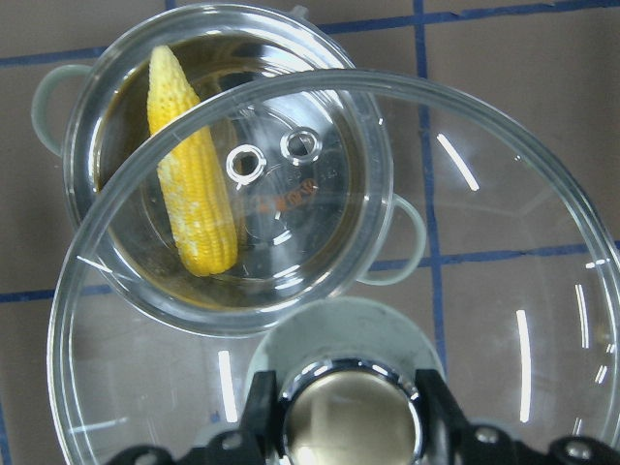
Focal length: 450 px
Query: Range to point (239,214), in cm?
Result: Depth: 38 centimeters.
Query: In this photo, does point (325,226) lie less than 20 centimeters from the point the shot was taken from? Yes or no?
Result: no
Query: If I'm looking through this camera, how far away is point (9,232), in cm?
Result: 47 centimeters from the camera.
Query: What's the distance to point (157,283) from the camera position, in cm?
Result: It's 34 centimeters away.
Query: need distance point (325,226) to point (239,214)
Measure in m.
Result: It's about 0.07 meters.
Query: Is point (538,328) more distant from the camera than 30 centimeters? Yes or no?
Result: yes
